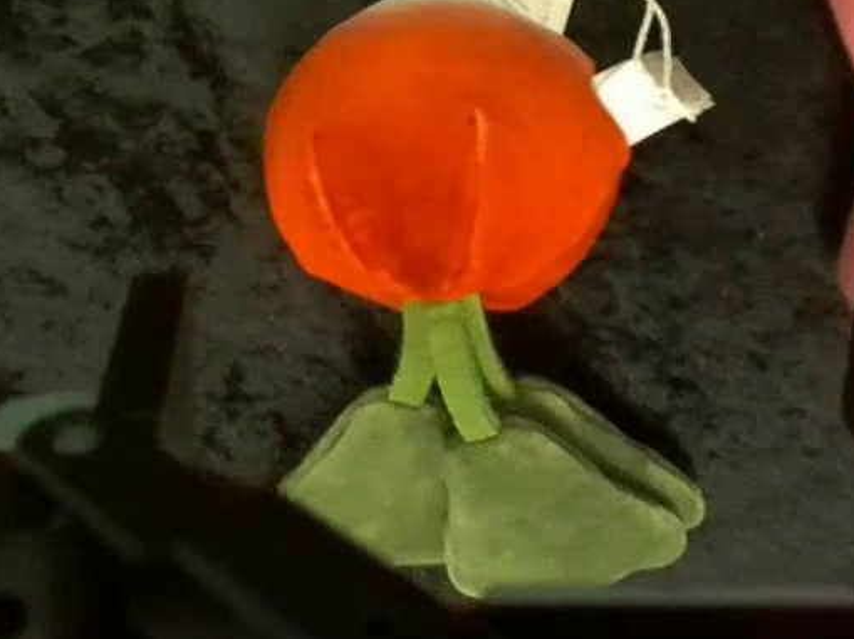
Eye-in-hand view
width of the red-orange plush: 8.0 cm
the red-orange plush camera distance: 26.4 cm
